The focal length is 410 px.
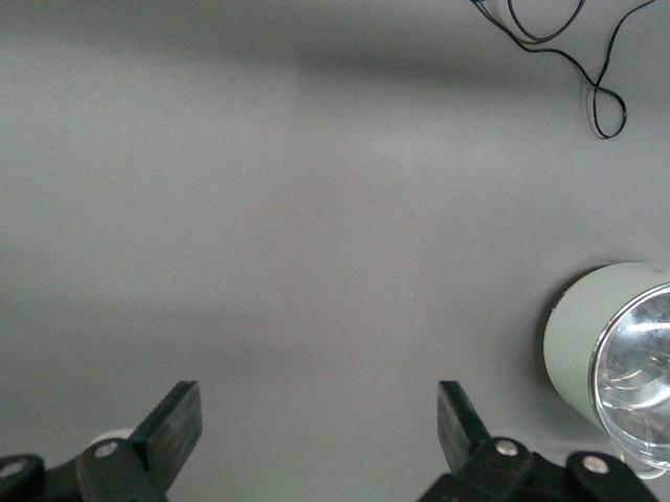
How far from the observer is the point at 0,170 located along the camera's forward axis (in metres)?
0.581

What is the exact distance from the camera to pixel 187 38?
22.17 inches

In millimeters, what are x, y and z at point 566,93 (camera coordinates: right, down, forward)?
(331, -230, 581)

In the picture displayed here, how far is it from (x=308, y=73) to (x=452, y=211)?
0.946ft

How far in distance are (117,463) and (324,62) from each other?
570 mm

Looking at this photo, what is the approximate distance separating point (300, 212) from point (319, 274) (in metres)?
0.096

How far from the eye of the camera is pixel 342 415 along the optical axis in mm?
637

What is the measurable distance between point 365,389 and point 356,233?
245 mm

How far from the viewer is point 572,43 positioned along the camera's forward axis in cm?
57.2

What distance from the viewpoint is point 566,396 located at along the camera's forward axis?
0.580 meters

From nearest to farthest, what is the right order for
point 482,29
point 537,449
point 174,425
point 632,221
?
point 174,425 → point 482,29 → point 632,221 → point 537,449

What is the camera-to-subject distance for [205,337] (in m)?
0.617

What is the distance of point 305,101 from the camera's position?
22.71 inches

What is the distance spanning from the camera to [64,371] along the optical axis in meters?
0.620

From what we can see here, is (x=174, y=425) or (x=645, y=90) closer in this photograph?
(x=174, y=425)

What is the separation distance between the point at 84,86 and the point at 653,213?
0.854 m

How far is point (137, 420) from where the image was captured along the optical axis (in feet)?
2.072

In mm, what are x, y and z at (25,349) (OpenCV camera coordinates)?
(-478, 149, 614)

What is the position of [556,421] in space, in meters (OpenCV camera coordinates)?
(0.350, 0.272, 0.643)

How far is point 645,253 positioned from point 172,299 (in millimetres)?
722

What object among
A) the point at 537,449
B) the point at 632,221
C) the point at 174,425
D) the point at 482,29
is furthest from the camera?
the point at 537,449

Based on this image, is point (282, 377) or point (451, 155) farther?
point (282, 377)

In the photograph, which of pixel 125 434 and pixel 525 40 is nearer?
pixel 525 40
